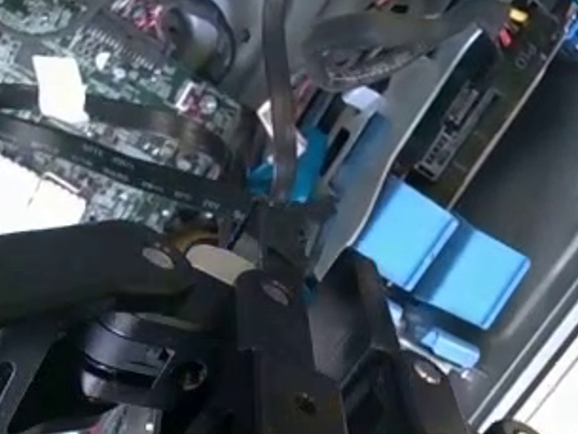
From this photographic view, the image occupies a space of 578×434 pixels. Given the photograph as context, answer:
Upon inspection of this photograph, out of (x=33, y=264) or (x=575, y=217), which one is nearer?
(x=33, y=264)

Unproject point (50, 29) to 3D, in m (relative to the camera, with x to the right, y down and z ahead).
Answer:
(-0.097, -0.075, 0.311)

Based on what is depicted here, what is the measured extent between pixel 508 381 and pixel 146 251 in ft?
0.509

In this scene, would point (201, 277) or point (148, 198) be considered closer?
point (201, 277)

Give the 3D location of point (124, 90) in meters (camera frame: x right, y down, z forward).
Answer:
(-0.070, -0.053, 0.323)

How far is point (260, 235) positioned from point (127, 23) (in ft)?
0.647

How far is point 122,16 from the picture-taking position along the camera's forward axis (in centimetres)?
31.1

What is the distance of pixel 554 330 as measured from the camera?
0.740 feet

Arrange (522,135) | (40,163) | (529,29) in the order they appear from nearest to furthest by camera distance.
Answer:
1. (529,29)
2. (522,135)
3. (40,163)

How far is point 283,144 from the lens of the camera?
0.235 m

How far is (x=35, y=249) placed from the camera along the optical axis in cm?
9.8

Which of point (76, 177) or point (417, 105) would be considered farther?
point (76, 177)

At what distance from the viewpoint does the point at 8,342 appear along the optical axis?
0.280 ft

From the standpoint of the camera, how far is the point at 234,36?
0.326 metres

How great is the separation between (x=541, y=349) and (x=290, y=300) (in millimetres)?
130

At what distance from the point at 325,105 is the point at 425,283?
0.083 m

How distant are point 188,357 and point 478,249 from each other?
13.7 centimetres

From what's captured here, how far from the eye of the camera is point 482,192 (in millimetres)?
304

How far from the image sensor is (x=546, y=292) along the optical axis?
238 mm

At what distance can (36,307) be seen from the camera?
0.090 meters

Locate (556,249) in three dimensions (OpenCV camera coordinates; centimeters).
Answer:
(8.8, 1.1, 24.7)

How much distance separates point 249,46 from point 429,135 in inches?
5.59

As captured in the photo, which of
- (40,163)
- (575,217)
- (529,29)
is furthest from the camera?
(40,163)
